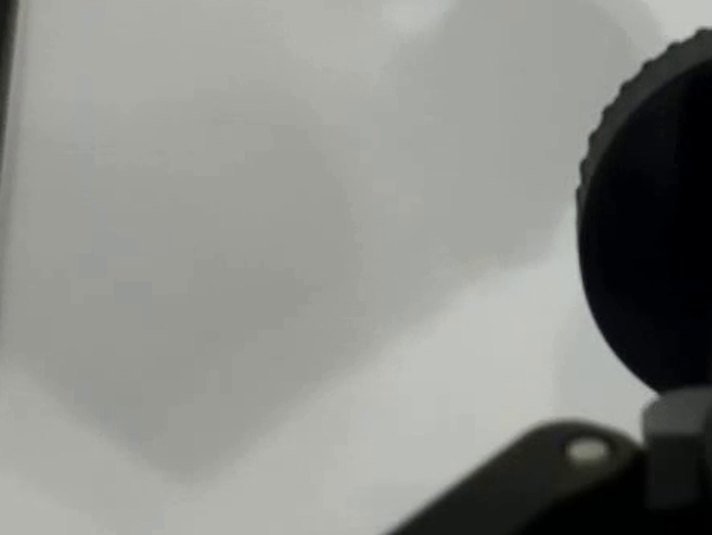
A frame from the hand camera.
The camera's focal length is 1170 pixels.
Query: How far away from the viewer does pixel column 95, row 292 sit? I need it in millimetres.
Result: The camera is 397 mm from pixel column 95, row 292.
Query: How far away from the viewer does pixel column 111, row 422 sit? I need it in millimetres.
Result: The camera is 414 mm from pixel column 111, row 422.
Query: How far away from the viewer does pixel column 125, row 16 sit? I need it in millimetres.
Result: The camera is 363 mm from pixel column 125, row 16.
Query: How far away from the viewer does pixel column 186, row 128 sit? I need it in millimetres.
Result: The camera is 374 mm from pixel column 186, row 128.
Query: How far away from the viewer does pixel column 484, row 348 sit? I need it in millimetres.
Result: The camera is 389 mm from pixel column 484, row 348.
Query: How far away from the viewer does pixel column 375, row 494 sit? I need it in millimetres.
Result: The camera is 414 mm from pixel column 375, row 494.
